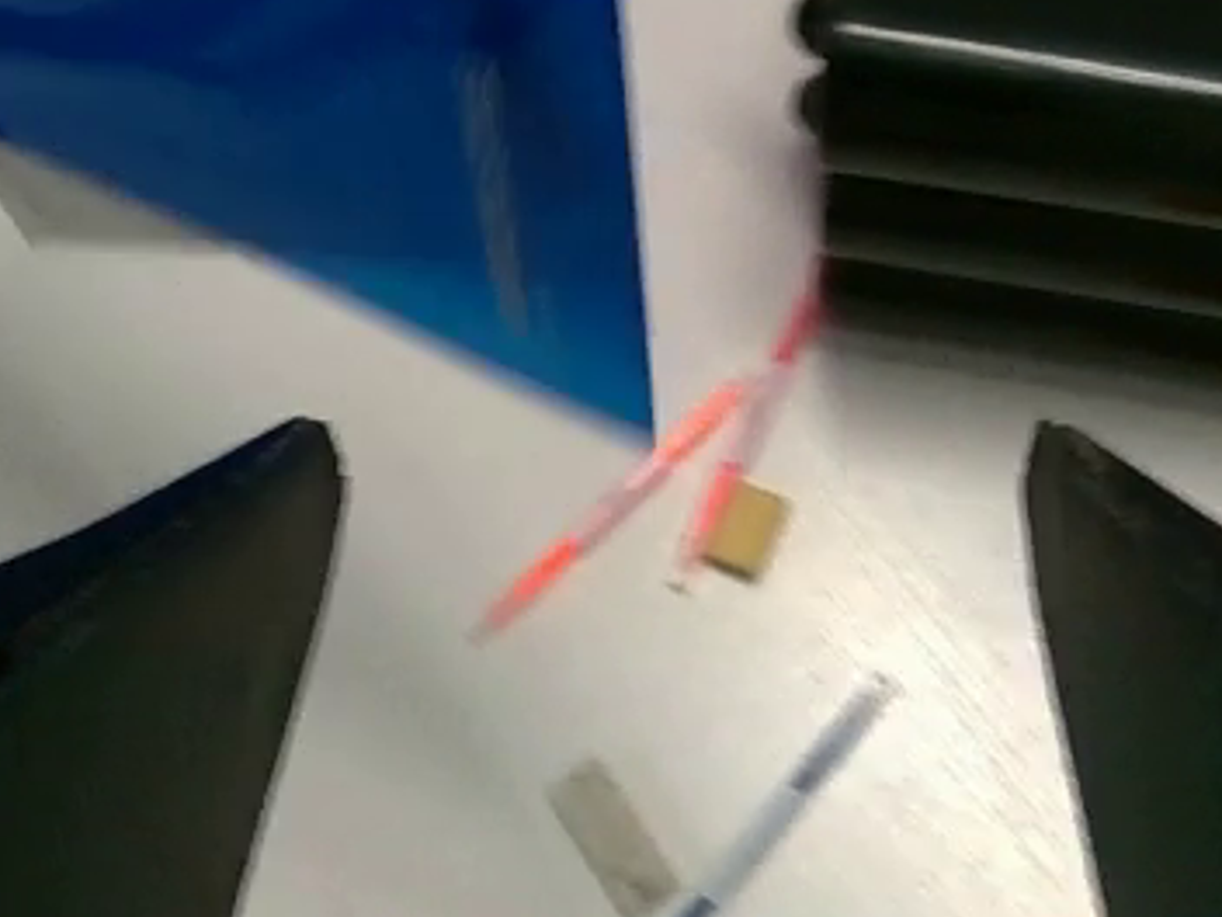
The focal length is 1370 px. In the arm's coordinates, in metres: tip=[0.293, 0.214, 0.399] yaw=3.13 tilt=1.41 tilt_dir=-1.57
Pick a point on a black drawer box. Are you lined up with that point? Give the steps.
Black drawer box: at (1136, 39)
Where the gripper would land if lowered straight down: (776, 883)
Error right in the image ≈ 0.117 m
Error up in the image ≈ 0.215 m
Image right, in the arm's axes = (cos(yaw), sin(yaw)) = (cos(3.13), sin(3.13)) = (-1.000, 0.012)
Image up, in the arm's axes = (-sin(yaw), cos(yaw)) = (-0.012, -1.000)
Move = error right × image right + error up × image up = 0.117 × (-1.000, 0.012) + 0.215 × (-0.012, -1.000) = (-0.120, -0.214) m
Target = tip + move = (0.293, 0.214) + (-0.120, -0.214) = (0.173, 0.000) m
Length of the move = √((-0.120)² + (-0.214)²) = 0.245 m
Lined up (within 0.02 m)? 0.245 ≥ 0.02, so no
